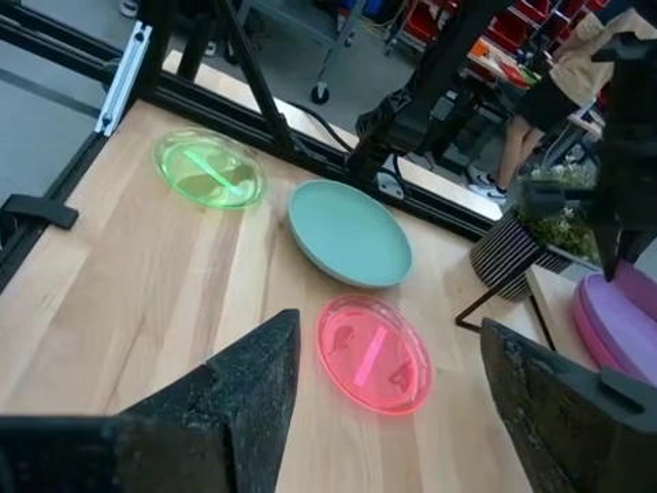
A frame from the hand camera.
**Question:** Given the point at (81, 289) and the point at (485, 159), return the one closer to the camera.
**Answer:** The point at (81, 289).

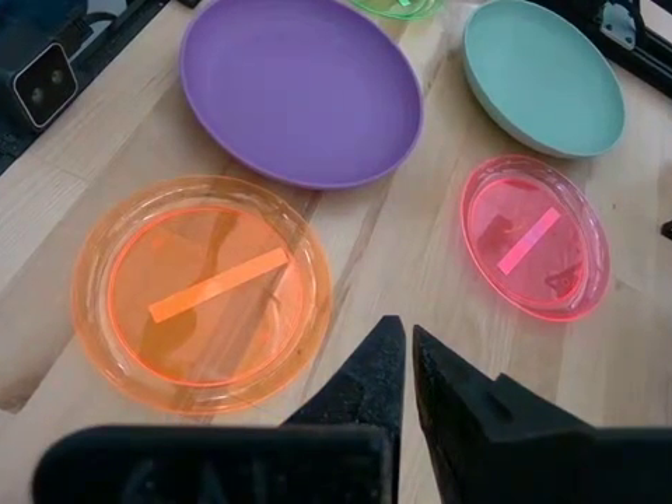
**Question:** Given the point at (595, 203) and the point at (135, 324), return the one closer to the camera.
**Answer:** The point at (135, 324).

